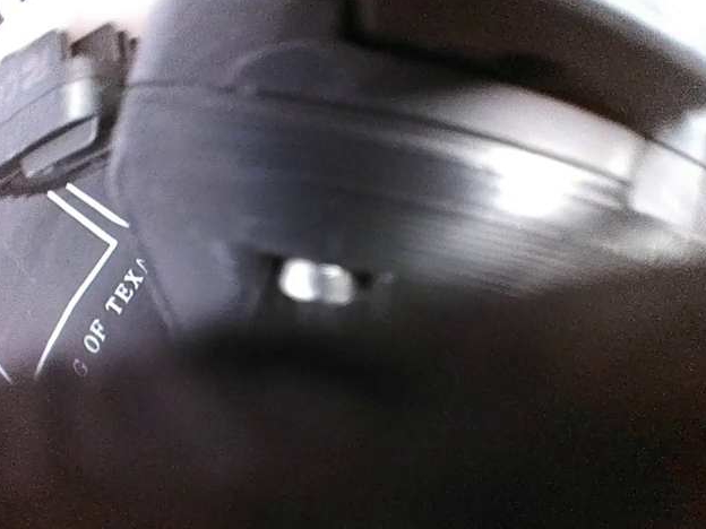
depth from camera for the point at [63, 250]
Answer in a sentence.
Answer: In this image, the depth of the point at [63, 250] is roughly 12.0 cm.
The point at [108, 506] is how far from the camera? Answer in a sentence.
Answer: The point at [108, 506] appears at a camera distance of 9.0 cm.
I need to know: is the point at [113, 395] over 4.4 cm from the camera? Return a boolean.
Answer: true
Report the point-to-point distance between the point at [94, 479] and the point at [79, 409]. Answer in a sentence.
Answer: Taking depth into account, the point at [94, 479] and the point at [79, 409] are 2.4 cm apart.
Where along the depth axis is the point at [79, 409], counting from the camera? Answer in a sentence.
Answer: The z-distance from the camera to the point at [79, 409] is 10.1 cm.
Estimate the distance from the camera to the point at [94, 479]. Tell me briefly.
Answer: The depth at the point at [94, 479] is 9.3 cm.
Estimate how far the point at [16, 271] lies from the point at [113, 395] in the physical scene. Answer in a sentence.
Answer: The direct distance between the point at [113, 395] and the point at [16, 271] works out to 7.2 cm.
How far is the point at [25, 327] from where the picture was taken? Answer in a sentence.
Answer: Looking through the camera, the point at [25, 327] is about 10.9 cm away.
